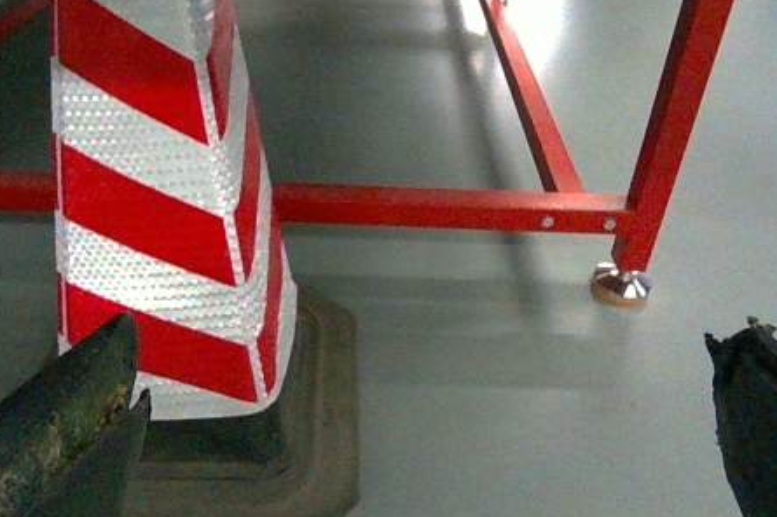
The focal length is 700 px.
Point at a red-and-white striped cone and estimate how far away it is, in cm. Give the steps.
Pixel: (166, 222)
Edges: (53, 92), (248, 85)
Apparent size = √((248 − 53)² + (92 − 85)²) = 195 px
Real size ≈ 15.7 cm
Distance from the camera = focal length × real size ÷ apparent size = 700 × 15.7 ÷ 195 = 56.4 cm
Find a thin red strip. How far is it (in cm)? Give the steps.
Pixel: (100, 46)
Edges: (58, 19), (201, 109)
Apparent size = √((201 − 58)² + (109 − 19)²) = 169 px
Real size ≈ 11.7 cm
Distance from the camera = focal length × real size ÷ apparent size = 700 × 11.7 ÷ 169 = 48.5 cm
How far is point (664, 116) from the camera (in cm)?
80.5
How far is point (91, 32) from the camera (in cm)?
49.7
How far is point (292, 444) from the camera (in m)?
0.701
